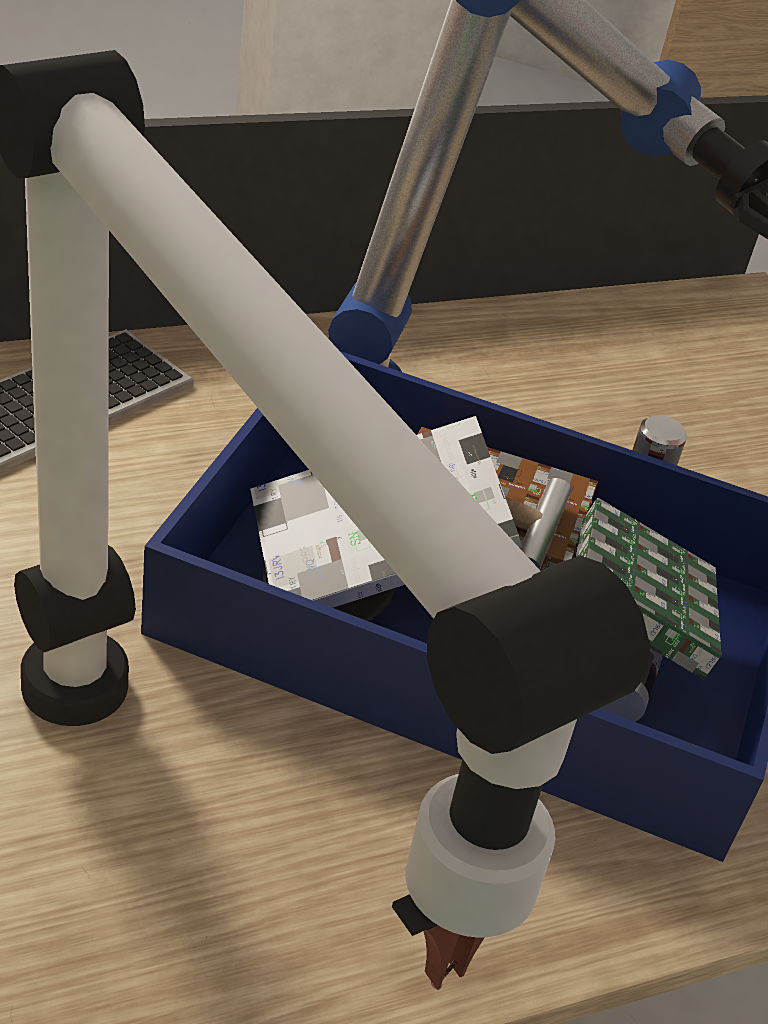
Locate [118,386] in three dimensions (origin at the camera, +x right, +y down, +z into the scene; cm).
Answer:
(-31.6, -14.9, 169.0)

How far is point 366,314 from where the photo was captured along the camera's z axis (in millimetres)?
1649

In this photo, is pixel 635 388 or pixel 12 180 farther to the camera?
pixel 635 388

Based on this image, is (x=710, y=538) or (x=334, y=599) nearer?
(x=334, y=599)

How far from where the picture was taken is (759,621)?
61.22 inches

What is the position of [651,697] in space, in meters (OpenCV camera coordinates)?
(0.272, 0.189, 1.445)

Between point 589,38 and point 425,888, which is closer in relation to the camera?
point 425,888

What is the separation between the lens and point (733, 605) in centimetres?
156.9

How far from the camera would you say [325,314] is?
6.235ft

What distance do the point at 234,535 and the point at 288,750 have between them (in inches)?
11.72

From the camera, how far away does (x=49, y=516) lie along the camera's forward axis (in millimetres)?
1181

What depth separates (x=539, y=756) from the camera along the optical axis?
719 millimetres

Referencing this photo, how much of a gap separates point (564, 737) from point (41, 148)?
528 mm

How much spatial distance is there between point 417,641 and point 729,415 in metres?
0.741

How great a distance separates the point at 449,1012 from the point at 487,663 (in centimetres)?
58.1

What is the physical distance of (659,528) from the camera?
5.239 feet

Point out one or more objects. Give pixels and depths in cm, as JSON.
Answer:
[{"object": "box", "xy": [659, 585], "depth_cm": 135.4}]

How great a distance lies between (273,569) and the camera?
1422 millimetres
